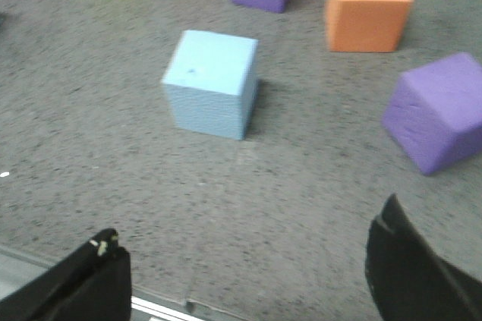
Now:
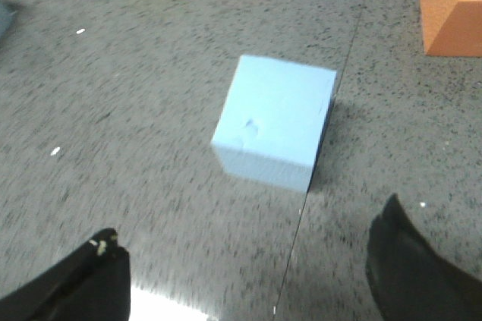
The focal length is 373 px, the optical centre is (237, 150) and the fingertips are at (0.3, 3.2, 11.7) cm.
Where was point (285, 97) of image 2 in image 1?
[219, 55]
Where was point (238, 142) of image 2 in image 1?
[182, 82]
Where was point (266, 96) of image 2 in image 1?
[204, 54]
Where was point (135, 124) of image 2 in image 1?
[102, 95]
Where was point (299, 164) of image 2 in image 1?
[230, 95]
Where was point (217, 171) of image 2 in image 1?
[169, 127]
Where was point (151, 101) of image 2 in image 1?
[116, 79]
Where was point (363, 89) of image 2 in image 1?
[285, 72]
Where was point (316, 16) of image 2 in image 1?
[249, 25]
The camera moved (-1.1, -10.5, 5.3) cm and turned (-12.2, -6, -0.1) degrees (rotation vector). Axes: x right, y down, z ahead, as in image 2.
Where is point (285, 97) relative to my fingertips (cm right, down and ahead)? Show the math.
Same point in image 1: (219, 55)
Lens distortion: small
With the camera's turn undone = (219, 55) rotated by (12.2, 6, 0.1) degrees = (259, -36)
Parallax in y = -36 - 97 = -133 px
Pixels from centre = -36 - 150 = -186 px
Depth = (focal length * move down - pixels from centre * move ahead) / parallax = (373 * (-10.5) - (-186) * 5.3) / (-133) = (-3916.5 - (-985.8)) / (-133) = -2930.7 / (-133) = 22.0 cm
Right of the camera = (x - centre x) * depth / focal length = (285 - 237) * 22.0 / 373 = 2.8 cm
Down from the camera = (y - centre y) * depth / focal length = (97 - 150) * 22.0 / 373 = -3.1 cm
Offset = (right, down, depth) - fingertips = (2.8, -3.1, 22.0) - (0.3, 3.2, 11.7) = (2.5, -6.3, 10.3) cm
Between the fingers? no
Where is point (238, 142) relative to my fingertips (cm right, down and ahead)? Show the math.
Same point in image 1: (182, 82)
Lens distortion: small
With the camera's turn undone = (182, 82) rotated by (12.2, 6, 0.1) degrees = (220, -4)
Parallax in y = -4 - 142 = -146 px
Pixels from centre = -4 - 150 = -154 px
Depth = (focal length * move down - pixels from centre * move ahead) / parallax = (373 * (-10.5) - (-154) * 5.3) / (-146) = (-3916.5 - (-816.2)) / (-146) = -3100.3 / (-146) = 21.2 cm
Right of the camera = (x - centre x) * depth / focal length = (238 - 237) * 21.2 / 373 = 0.1 cm
Down from the camera = (y - centre y) * depth / focal length = (142 - 150) * 21.2 / 373 = -0.5 cm
Offset = (right, down, depth) - fingertips = (0.1, -0.5, 21.2) - (0.3, 3.2, 11.7) = (-0.2, -3.7, 9.5) cm
Between the fingers? no
